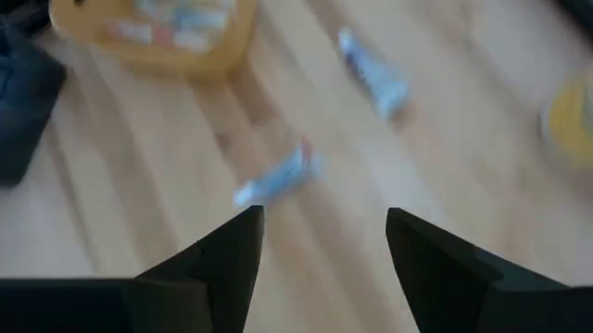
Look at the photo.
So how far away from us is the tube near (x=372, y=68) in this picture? I'd say 0.323 m.
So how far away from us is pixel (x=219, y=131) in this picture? I'd say 0.358 m.
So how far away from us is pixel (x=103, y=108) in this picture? I'd say 0.391 m.
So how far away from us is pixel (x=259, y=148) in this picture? I'd say 0.346 m.
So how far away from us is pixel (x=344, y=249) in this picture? I'd say 0.306 m.
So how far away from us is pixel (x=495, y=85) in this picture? I'd say 0.324 m.
